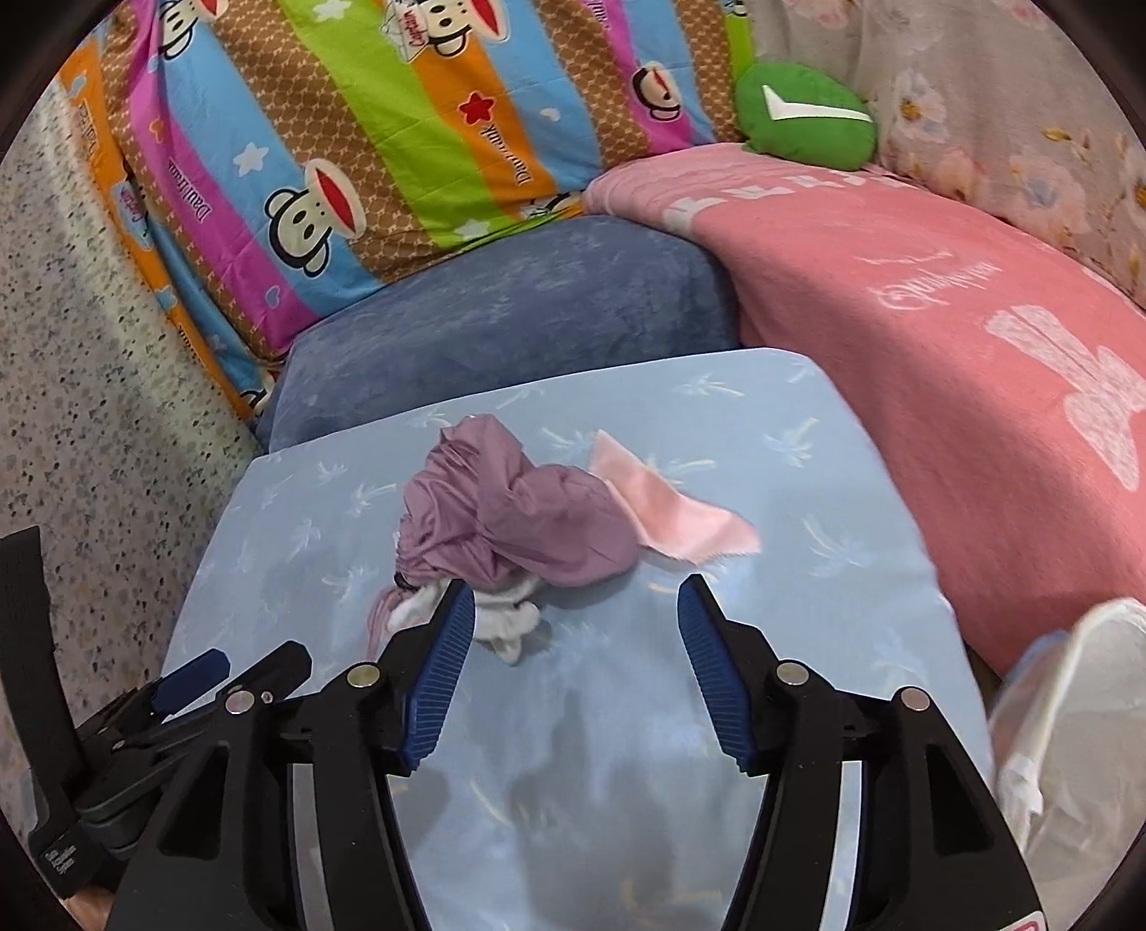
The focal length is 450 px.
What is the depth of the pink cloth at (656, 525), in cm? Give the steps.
Physical span ≈ 3.8 cm
Endpoints: (644, 546), (678, 491)
Span in the image = sqrt((678 - 644)^2 + (546 - 491)^2) = 65 px
Depth = focal length * physical span / span in the image = 450 * 3.8 / 65 = 26.3 cm
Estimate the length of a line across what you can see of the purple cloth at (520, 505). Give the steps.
Physical span ≈ 12.3 cm
Endpoints: (404, 496), (624, 513)
Span in the image = sqrt((624 - 404)^2 + (513 - 496)^2) = 221 px
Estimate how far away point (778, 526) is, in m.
0.252
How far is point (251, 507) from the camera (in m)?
0.411
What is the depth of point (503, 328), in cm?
55.3
